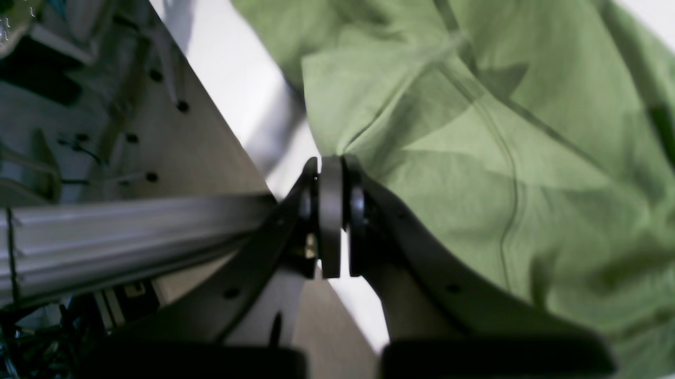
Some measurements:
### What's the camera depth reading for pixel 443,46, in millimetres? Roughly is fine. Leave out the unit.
235

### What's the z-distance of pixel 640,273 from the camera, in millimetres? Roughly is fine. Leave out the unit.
188

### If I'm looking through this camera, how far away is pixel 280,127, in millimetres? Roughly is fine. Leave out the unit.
332

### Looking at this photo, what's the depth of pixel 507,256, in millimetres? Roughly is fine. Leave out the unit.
225

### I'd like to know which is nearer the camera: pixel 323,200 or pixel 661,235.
pixel 323,200

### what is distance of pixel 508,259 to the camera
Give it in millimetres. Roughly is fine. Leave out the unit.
225

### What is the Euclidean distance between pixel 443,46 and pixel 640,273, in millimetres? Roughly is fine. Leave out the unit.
213

